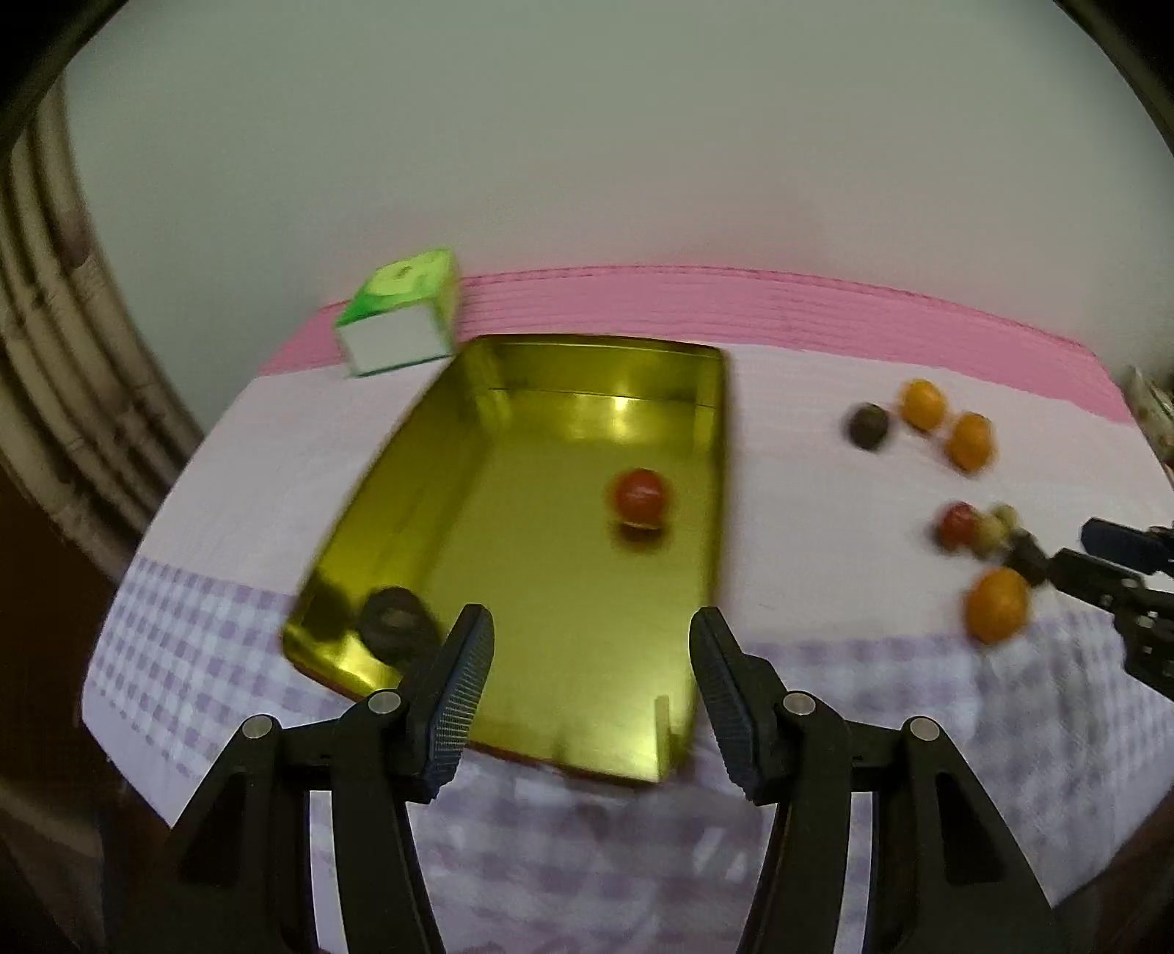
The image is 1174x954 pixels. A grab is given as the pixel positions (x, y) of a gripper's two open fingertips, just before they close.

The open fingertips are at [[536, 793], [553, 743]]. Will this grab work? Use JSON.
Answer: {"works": true}

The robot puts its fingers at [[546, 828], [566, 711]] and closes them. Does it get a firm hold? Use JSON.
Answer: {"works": true}

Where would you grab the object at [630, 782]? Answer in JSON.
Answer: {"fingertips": [[564, 805], [579, 741]]}

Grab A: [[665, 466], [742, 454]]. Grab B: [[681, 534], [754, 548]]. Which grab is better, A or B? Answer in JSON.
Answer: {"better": "B", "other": "slips"}

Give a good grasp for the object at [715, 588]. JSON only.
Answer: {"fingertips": [[693, 534], [744, 540]]}

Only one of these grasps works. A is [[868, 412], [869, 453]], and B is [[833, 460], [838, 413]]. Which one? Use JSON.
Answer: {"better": "A", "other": "slips"}

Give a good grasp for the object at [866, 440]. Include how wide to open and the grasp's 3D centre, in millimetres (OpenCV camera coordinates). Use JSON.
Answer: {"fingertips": [[834, 420], [901, 440]], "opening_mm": 52, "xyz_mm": [188, -45, 261]}

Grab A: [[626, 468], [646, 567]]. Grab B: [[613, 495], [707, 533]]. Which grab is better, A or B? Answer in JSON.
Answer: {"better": "A", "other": "blocked"}

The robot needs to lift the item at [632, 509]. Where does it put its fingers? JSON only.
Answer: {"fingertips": [[613, 475], [616, 558]]}

